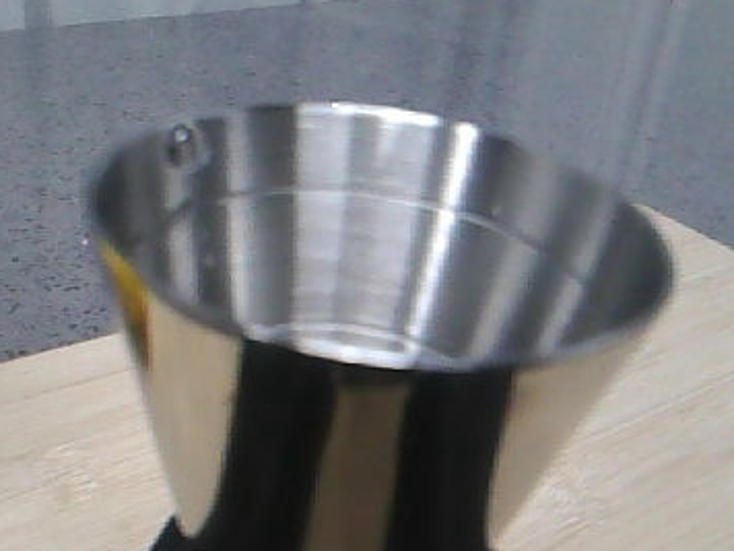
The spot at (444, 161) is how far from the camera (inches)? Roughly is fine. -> 4 inches
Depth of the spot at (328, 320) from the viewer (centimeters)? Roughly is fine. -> 10 centimeters
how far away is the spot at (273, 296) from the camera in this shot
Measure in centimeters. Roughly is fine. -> 10 centimeters
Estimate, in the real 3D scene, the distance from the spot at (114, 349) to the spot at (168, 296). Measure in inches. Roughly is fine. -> 8 inches
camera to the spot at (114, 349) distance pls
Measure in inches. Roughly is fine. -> 10 inches
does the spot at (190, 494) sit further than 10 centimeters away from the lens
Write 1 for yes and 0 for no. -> 0
